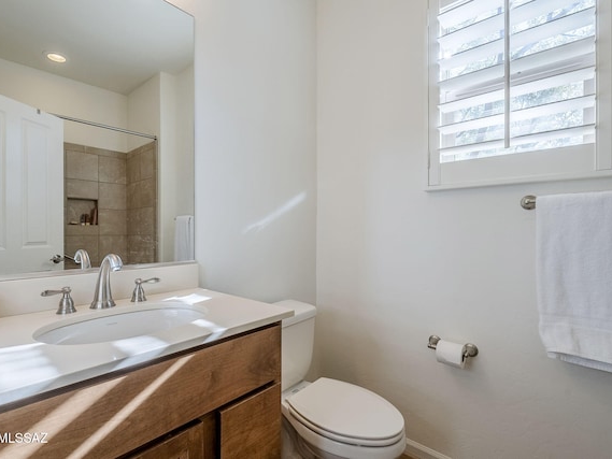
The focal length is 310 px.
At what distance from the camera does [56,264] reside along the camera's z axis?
3.20 ft

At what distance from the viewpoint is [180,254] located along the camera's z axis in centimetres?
125

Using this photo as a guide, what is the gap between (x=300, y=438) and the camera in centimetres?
118

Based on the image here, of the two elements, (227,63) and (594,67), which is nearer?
(594,67)

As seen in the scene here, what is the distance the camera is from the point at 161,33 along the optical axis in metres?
1.22

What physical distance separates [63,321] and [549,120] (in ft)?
5.60

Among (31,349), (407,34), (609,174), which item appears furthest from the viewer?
(407,34)

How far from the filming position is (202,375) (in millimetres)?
723

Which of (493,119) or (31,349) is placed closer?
(31,349)

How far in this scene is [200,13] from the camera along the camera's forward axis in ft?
4.28

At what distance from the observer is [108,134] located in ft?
3.61

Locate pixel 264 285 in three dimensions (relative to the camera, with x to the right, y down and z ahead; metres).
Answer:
(-0.21, 0.28, 1.56)

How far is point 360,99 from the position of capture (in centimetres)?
166

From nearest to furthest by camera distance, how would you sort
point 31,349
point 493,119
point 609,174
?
point 31,349 → point 609,174 → point 493,119

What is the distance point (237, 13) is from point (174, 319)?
137 centimetres

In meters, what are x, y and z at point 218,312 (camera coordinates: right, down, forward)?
(-0.26, 0.25, 0.92)

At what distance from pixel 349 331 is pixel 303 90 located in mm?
1382

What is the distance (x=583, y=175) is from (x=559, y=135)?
0.16 metres

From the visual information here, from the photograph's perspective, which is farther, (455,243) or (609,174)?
(455,243)

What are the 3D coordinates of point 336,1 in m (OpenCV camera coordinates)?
(0.17, -1.29, 1.77)

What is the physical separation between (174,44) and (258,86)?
0.41 meters

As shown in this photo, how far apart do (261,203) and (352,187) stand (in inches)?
19.9

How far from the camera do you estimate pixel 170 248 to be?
4.04 feet
